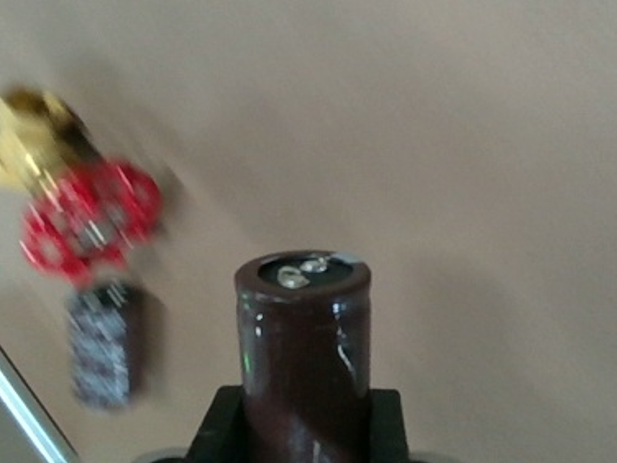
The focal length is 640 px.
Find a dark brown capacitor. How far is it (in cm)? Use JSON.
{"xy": [302, 297], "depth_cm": 13.5}
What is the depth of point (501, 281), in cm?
21.3
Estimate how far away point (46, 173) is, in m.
0.24
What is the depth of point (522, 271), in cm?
21.0
